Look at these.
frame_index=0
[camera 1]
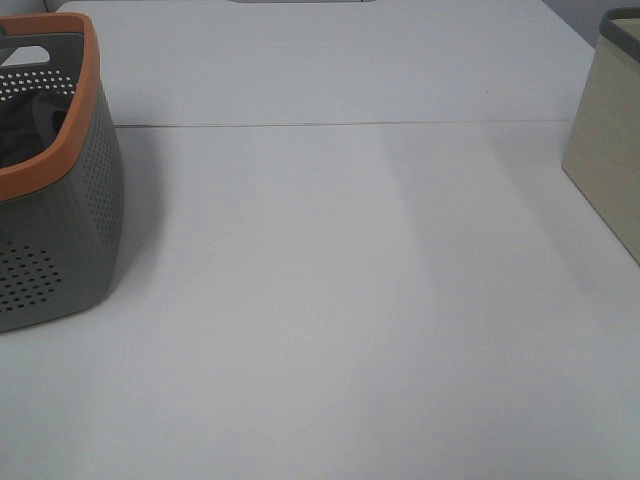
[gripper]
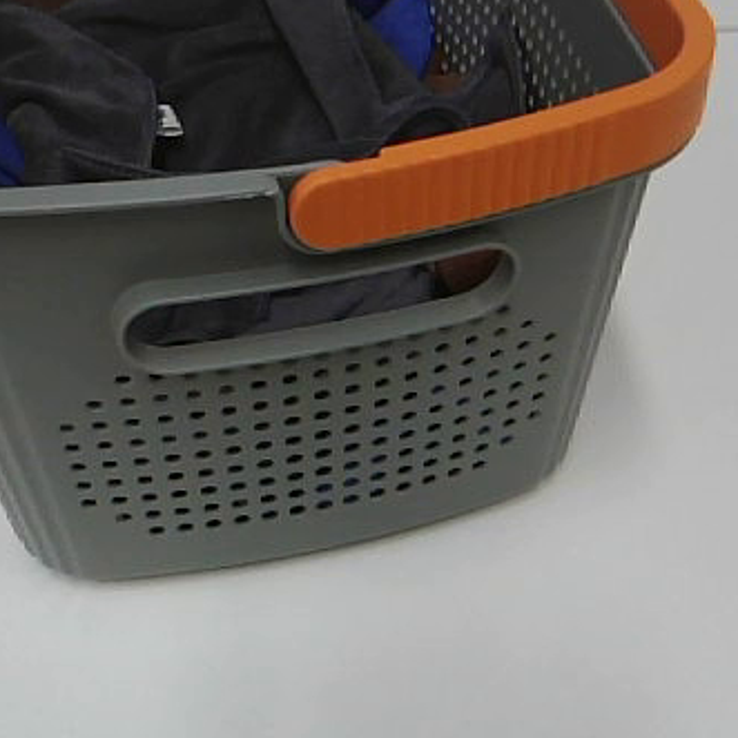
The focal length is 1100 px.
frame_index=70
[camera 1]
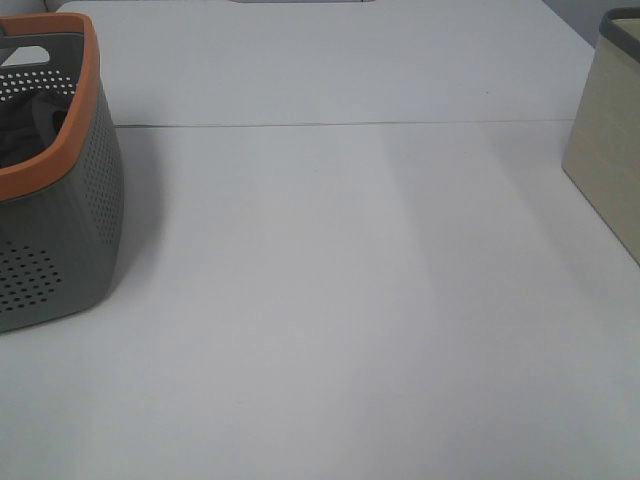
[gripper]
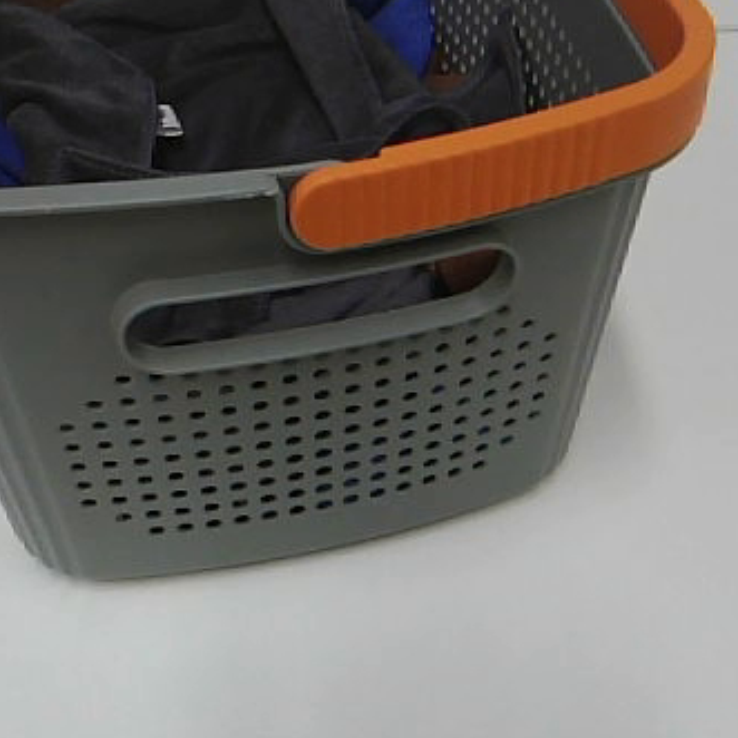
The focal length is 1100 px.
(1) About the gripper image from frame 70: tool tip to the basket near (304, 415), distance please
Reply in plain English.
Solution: I'd put it at 24.2 cm.
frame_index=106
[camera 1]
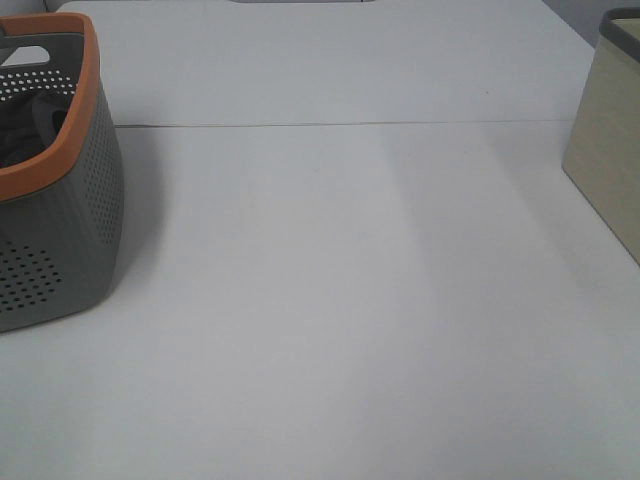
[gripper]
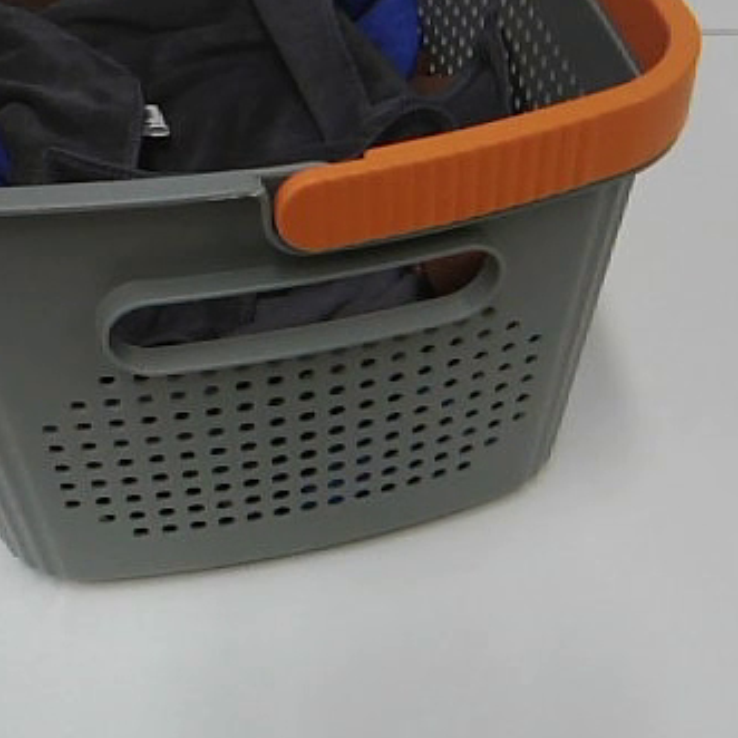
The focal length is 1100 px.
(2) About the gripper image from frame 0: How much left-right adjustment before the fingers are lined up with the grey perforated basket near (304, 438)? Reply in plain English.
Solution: 0.9 cm to the left, more or less.
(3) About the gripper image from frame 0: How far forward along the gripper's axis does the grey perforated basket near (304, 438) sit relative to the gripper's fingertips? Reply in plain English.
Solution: 24.2 cm from the fingertips.
